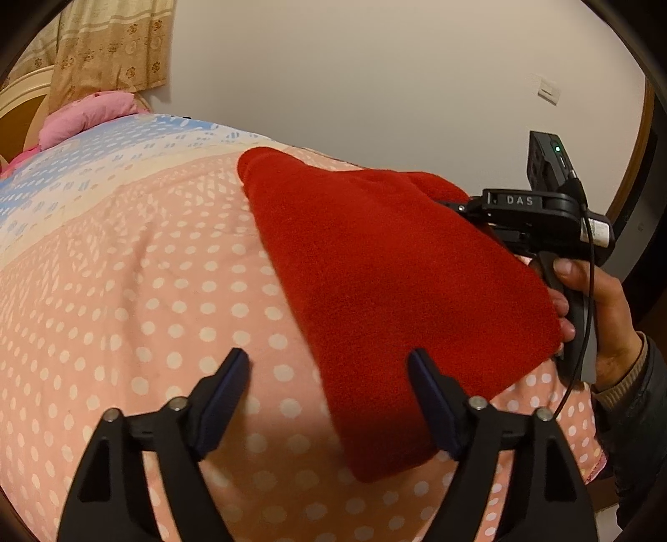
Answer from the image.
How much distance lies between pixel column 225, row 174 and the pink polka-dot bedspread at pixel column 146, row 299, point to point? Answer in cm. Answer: ~22.8 centimetres
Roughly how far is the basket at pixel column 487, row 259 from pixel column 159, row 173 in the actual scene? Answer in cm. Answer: not in the image
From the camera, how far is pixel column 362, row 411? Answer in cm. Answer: ~10.5 centimetres
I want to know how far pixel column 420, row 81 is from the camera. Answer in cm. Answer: ~81.2 centimetres
